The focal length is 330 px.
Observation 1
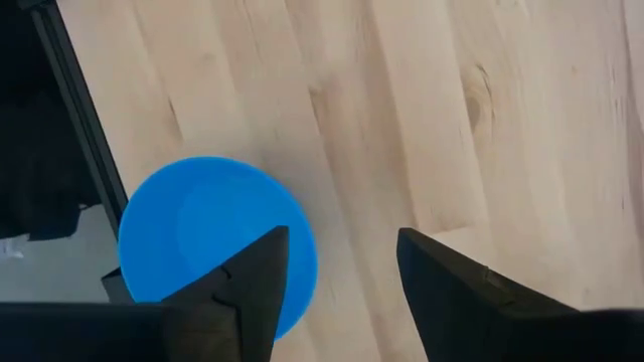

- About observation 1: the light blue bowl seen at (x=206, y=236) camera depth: 238 millimetres
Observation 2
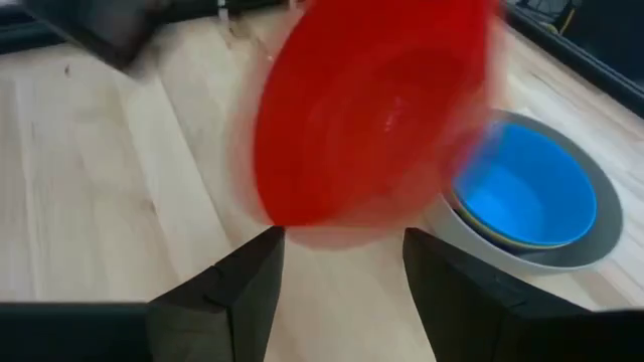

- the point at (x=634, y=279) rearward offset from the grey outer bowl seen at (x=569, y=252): 44 millimetres
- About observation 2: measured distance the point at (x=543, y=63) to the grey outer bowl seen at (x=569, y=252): 351 millimetres
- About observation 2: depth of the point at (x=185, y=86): 387 millimetres
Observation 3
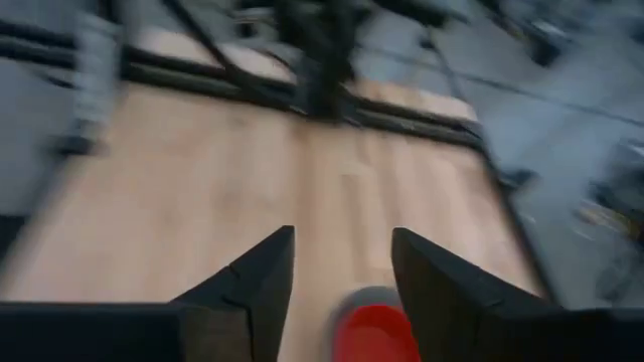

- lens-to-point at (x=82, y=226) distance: 399 millimetres
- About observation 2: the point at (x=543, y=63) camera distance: 473 millimetres
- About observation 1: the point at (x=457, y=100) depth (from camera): 203 millimetres
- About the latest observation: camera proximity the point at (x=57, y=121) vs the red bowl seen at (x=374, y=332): The red bowl seen at (x=374, y=332)
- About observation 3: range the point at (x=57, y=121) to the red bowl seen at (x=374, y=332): 534 millimetres
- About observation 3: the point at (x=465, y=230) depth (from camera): 563 millimetres
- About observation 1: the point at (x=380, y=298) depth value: 233 millimetres
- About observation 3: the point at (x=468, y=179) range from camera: 649 millimetres
